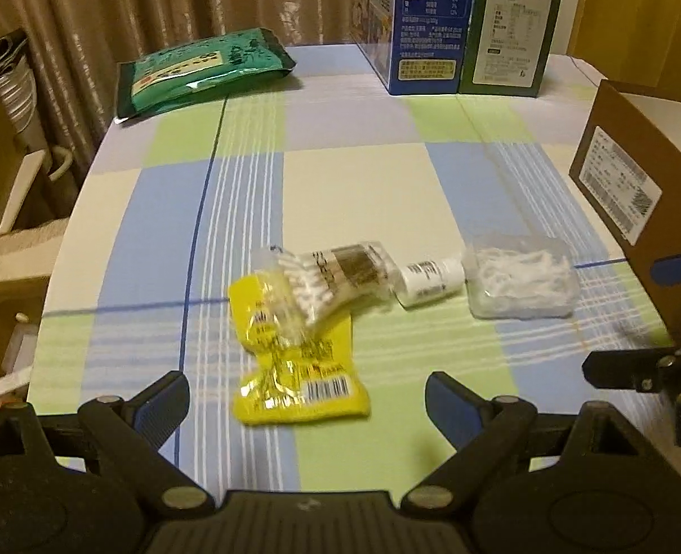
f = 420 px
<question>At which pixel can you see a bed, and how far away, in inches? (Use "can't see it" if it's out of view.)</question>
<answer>can't see it</answer>
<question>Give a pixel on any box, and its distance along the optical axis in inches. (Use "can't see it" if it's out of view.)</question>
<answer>(650, 180), 11 in</answer>
